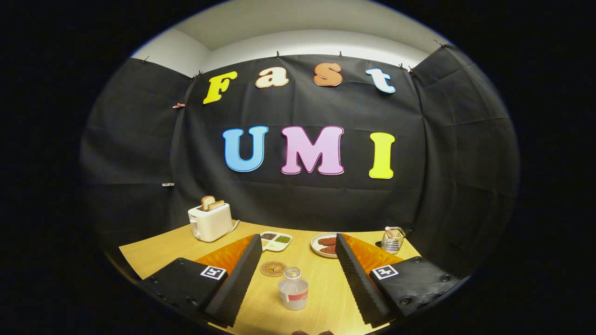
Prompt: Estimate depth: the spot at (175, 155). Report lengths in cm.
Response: 94 cm

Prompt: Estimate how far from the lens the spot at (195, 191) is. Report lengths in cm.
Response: 94 cm

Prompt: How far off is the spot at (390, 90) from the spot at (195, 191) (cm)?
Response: 162 cm

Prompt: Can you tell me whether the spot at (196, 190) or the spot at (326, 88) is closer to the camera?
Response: the spot at (326, 88)

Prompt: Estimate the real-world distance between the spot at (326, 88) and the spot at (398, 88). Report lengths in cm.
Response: 52 cm

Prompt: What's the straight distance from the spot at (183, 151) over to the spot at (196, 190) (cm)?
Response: 39 cm

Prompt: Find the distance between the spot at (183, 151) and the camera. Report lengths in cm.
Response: 95 cm

